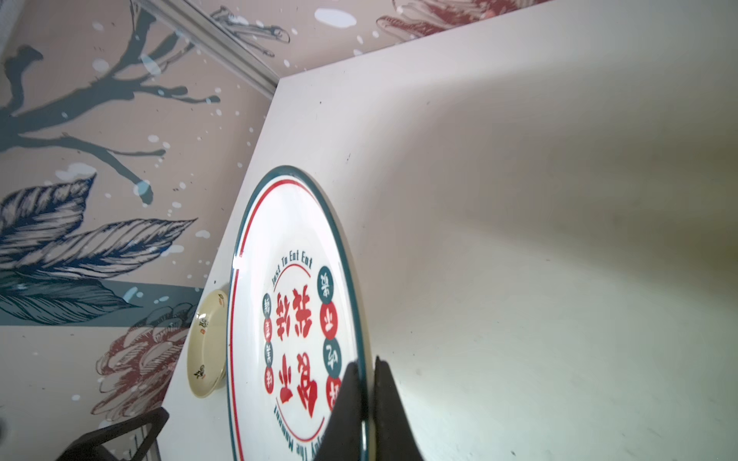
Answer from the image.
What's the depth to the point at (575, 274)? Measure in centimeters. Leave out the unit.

16.6

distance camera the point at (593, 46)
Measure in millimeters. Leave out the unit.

192

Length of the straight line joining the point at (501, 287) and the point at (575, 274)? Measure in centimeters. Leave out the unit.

4.5

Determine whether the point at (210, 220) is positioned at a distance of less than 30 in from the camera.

yes

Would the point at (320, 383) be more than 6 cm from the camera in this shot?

yes

